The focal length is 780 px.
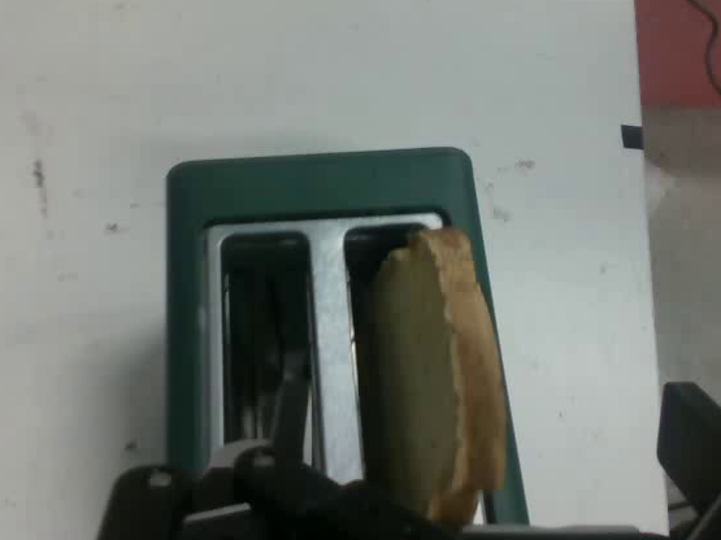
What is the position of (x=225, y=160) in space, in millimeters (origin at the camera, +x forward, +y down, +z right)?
(315, -44, -54)

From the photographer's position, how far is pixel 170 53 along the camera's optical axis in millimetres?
537

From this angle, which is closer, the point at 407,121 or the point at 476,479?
the point at 476,479

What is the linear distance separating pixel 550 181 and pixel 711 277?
86.9 cm

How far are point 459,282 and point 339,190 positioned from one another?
80mm

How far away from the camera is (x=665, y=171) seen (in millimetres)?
1309

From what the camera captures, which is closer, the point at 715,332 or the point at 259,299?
the point at 259,299

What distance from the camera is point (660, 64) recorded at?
4.058 feet

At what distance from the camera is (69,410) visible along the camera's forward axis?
1.454 feet

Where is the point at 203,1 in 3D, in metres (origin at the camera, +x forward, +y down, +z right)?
(0.555, -0.190, -0.111)

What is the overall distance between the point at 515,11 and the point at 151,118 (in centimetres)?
26.6

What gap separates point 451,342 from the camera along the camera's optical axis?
24.5 cm

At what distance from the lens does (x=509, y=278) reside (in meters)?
0.485

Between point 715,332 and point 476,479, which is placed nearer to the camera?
point 476,479

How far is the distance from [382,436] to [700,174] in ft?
3.827

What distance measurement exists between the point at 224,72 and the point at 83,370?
0.721ft

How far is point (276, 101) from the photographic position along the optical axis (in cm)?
52.6

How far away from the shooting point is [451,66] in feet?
1.782

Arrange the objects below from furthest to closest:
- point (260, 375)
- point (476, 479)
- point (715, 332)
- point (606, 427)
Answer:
point (715, 332) → point (606, 427) → point (260, 375) → point (476, 479)

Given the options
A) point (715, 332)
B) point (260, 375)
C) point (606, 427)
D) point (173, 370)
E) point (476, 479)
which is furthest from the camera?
point (715, 332)

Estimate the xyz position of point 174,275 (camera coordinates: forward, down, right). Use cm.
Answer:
(30.0, 0.2, -7.1)

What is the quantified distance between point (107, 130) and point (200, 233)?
0.802 ft

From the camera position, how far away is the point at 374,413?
314 mm
